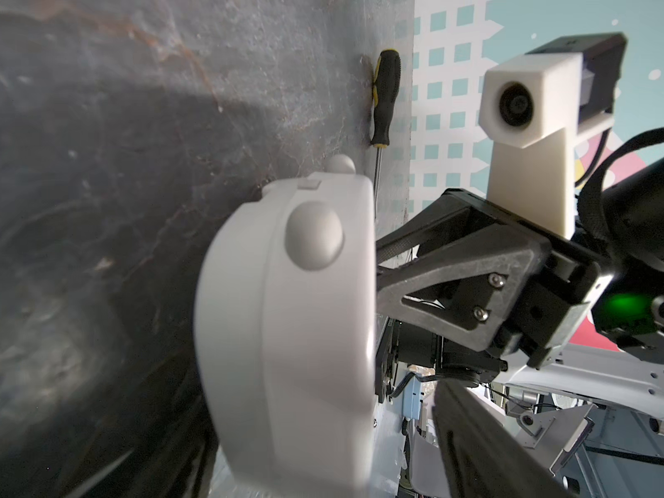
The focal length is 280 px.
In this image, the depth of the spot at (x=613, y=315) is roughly 19.4 centimetres.
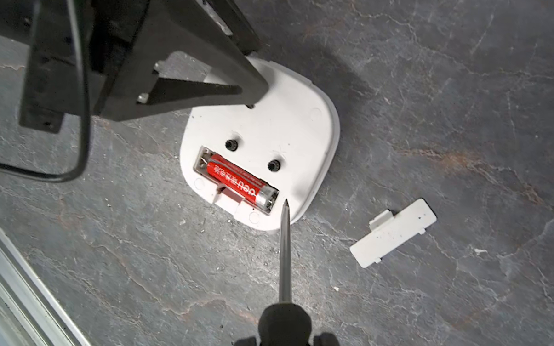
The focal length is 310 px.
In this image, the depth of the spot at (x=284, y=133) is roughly 18.5 centimetres.
